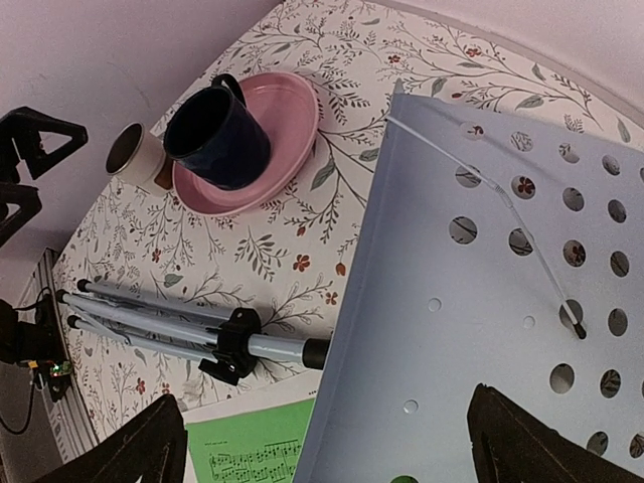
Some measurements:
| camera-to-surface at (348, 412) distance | 19.1 cm |
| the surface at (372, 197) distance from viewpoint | 21.9 cm |
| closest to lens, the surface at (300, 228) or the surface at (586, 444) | The surface at (586, 444) |
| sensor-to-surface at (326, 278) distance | 29.9 cm |
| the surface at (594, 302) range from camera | 18.1 cm |
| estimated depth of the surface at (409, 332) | 20.2 cm |
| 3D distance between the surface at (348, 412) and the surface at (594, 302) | 18.1 cm |
